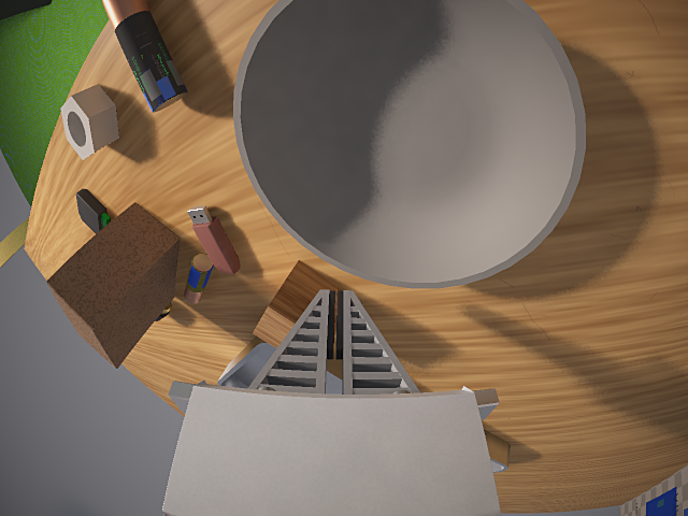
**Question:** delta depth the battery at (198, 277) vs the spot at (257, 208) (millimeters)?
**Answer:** 36 mm

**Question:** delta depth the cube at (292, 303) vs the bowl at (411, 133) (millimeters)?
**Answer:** 47 mm

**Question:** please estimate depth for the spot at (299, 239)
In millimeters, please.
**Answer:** 116 mm

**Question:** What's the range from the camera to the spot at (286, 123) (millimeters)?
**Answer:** 101 mm

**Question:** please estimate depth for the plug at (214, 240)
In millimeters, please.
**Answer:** 161 mm

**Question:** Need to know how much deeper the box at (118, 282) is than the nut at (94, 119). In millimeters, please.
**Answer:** 27 mm

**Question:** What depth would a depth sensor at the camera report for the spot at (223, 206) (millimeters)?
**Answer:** 155 mm

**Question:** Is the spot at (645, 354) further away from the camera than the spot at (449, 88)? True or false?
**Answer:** true

